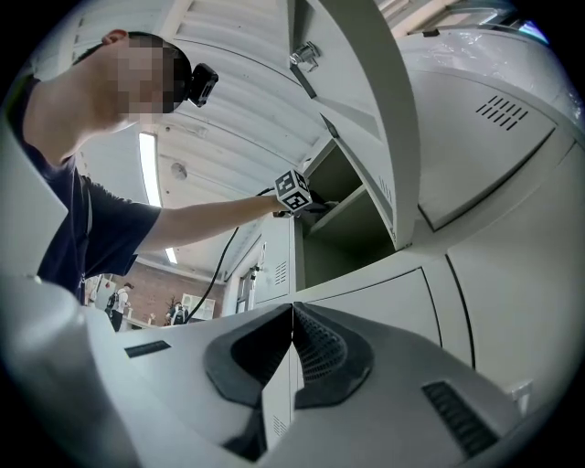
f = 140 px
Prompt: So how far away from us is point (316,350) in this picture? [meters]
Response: 0.071 m.

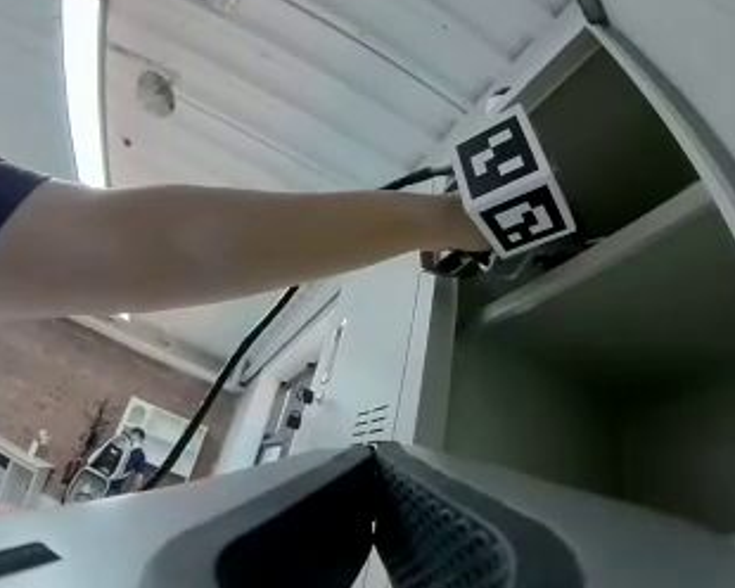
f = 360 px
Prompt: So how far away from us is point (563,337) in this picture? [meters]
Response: 0.341 m.

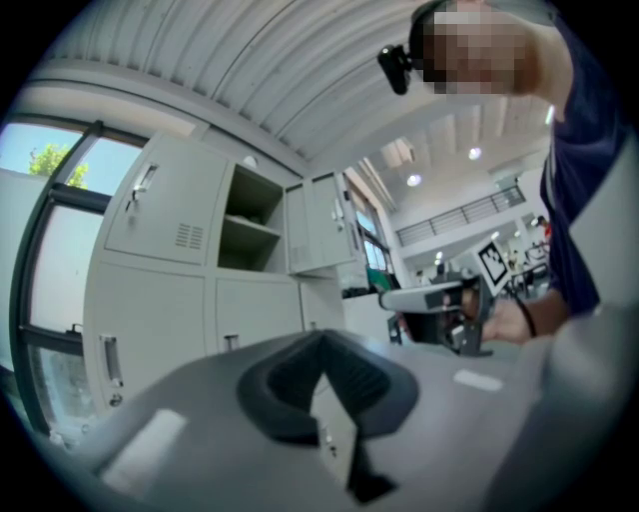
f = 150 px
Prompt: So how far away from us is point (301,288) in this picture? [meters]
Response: 0.560 m.

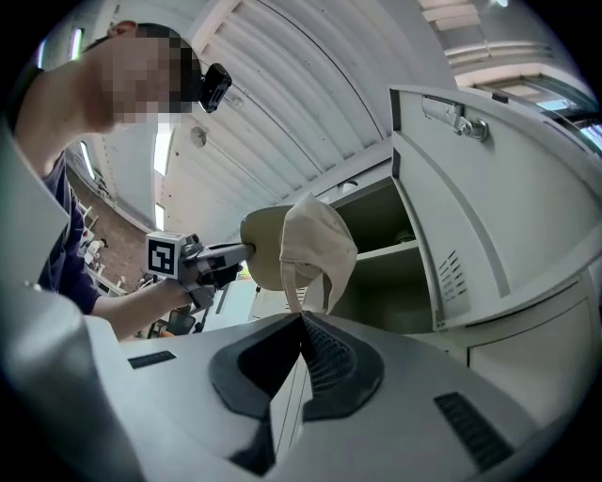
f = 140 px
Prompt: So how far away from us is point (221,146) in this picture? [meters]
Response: 1.363 m.

